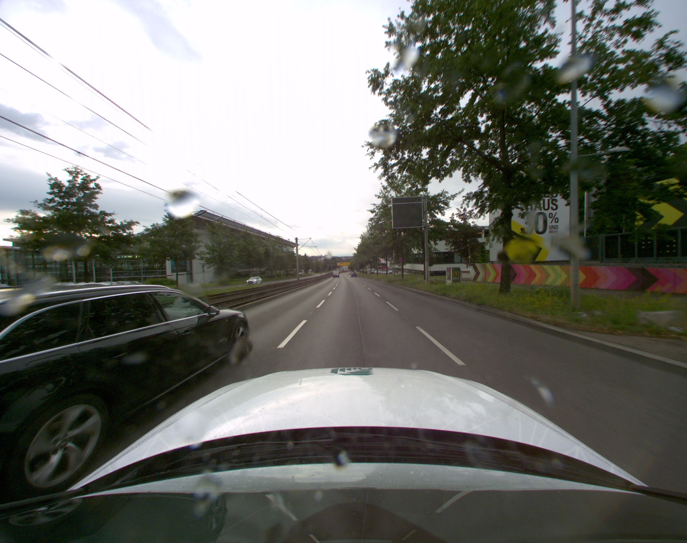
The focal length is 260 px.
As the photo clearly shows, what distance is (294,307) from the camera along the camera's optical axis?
439 inches

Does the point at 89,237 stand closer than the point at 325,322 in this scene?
No

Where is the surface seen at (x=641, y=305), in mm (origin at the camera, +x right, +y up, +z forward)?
(7199, -852, 6308)

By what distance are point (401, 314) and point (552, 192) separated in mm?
6733

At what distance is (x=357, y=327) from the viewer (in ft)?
23.2

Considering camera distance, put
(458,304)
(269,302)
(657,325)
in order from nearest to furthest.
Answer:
(657,325)
(458,304)
(269,302)

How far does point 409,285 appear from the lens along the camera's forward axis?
23.3 metres

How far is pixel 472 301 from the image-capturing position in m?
11.0

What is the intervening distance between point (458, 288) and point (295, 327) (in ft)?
37.5

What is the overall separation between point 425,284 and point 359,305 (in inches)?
382

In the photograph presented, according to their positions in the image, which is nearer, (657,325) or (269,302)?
(657,325)

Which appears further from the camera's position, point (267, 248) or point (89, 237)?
point (267, 248)

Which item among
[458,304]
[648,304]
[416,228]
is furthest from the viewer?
[416,228]

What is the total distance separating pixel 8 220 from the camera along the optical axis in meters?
22.0

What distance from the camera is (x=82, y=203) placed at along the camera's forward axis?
22126 mm

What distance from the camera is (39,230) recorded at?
68.5 ft

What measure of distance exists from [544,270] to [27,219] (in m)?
38.4

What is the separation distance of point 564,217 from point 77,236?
4240 cm

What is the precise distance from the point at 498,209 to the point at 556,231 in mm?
13077

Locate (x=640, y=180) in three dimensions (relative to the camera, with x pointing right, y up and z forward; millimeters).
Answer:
(9748, 2950, 8578)

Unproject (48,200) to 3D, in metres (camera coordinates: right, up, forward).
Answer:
(-25.99, 5.93, 22.26)

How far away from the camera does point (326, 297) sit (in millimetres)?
15663

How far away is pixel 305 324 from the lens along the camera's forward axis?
7364mm
